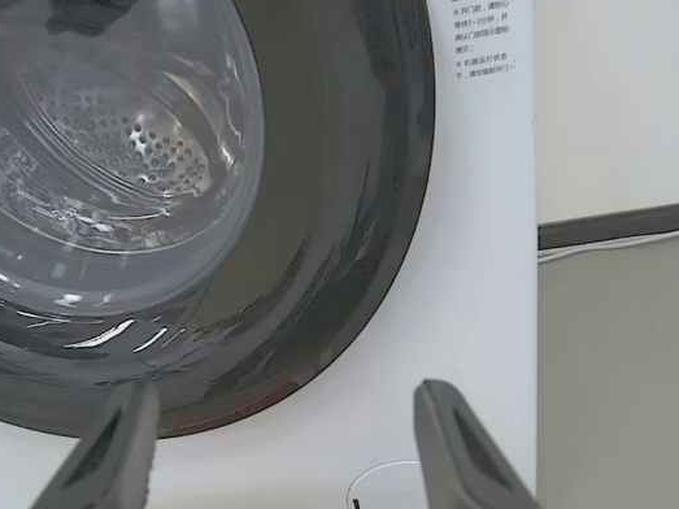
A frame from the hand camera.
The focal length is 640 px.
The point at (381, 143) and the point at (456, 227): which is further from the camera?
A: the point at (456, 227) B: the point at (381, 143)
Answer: A
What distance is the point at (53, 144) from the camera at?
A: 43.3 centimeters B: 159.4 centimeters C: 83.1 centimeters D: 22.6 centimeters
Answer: A
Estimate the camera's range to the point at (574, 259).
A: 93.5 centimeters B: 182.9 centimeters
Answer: A
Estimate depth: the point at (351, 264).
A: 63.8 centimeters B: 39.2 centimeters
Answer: B
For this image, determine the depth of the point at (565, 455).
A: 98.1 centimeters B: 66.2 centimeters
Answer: B
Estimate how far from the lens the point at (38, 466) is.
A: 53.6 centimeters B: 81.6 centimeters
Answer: A
